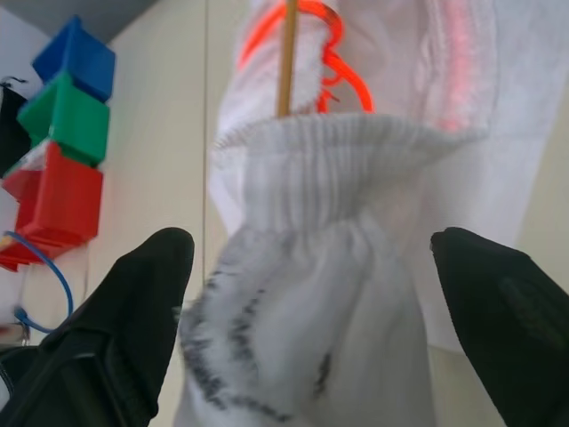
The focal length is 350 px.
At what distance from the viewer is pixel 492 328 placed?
70mm

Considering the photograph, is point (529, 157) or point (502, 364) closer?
point (502, 364)

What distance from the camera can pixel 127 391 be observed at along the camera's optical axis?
0.201 feet

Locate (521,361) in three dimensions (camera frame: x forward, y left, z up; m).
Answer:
(0.063, -0.043, -0.027)

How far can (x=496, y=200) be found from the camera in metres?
0.196

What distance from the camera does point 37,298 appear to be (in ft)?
1.723

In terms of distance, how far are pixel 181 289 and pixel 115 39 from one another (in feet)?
2.407

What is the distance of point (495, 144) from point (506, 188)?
2.8 centimetres

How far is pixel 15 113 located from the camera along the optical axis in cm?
62.2

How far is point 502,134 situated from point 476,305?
169mm

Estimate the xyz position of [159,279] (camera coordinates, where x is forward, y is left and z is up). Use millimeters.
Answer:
(75, 27, -14)

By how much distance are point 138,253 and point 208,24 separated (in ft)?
1.530

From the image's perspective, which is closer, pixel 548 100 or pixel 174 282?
pixel 174 282

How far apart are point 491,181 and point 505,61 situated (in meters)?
0.081

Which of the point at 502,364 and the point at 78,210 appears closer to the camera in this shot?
the point at 502,364

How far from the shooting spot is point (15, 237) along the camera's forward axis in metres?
0.429

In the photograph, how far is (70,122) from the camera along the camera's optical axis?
504 millimetres

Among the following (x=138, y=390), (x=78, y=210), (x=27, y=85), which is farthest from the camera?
(x=27, y=85)

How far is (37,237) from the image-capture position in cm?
43.7

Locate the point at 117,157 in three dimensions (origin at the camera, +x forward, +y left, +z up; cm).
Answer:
(51.7, 24.6, 8.6)

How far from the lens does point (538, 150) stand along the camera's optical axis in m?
0.192

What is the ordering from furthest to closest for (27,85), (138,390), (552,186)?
(27,85)
(552,186)
(138,390)

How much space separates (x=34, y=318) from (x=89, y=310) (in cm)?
57.9
